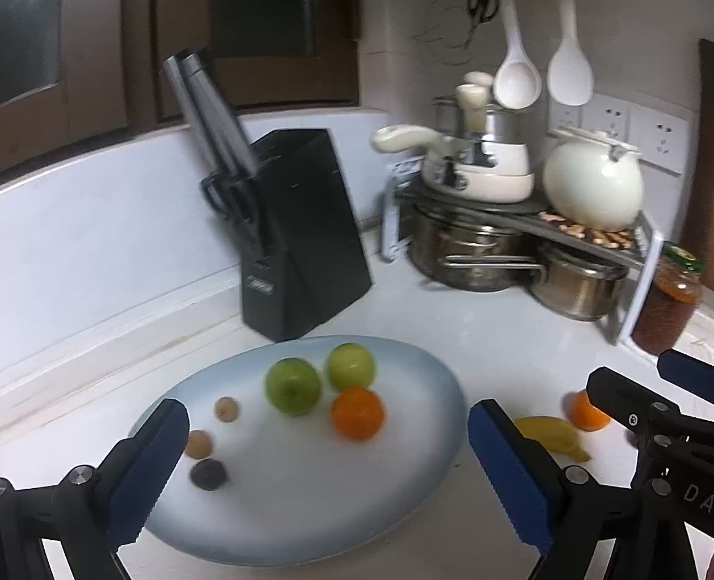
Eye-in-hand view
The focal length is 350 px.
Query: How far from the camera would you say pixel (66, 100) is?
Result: 8.8 inches
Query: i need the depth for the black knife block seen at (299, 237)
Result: 13.8 inches
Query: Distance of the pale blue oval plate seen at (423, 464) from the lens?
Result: 10.0 inches
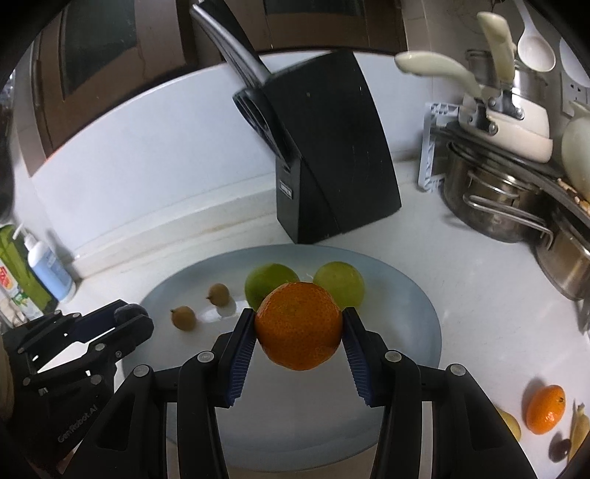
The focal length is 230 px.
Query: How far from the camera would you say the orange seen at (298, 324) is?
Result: 3.8 inches
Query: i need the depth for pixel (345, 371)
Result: 6.5 inches
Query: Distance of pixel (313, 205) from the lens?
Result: 10.1 inches
